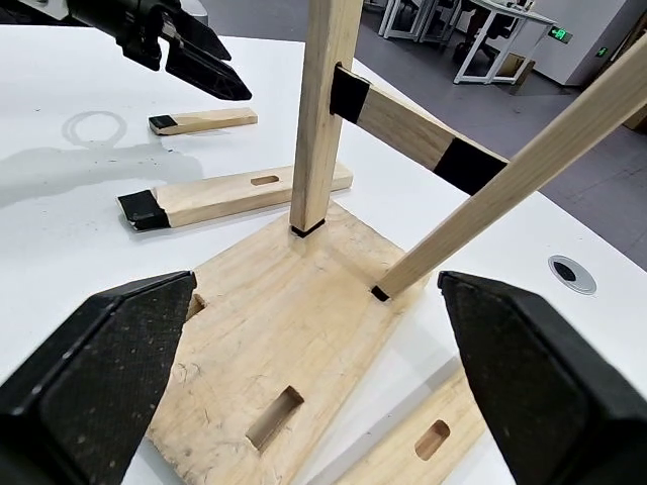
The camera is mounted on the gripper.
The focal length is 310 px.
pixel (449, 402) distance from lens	0.22 metres.
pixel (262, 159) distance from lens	0.38 metres.
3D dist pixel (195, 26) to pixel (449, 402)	0.39 metres.
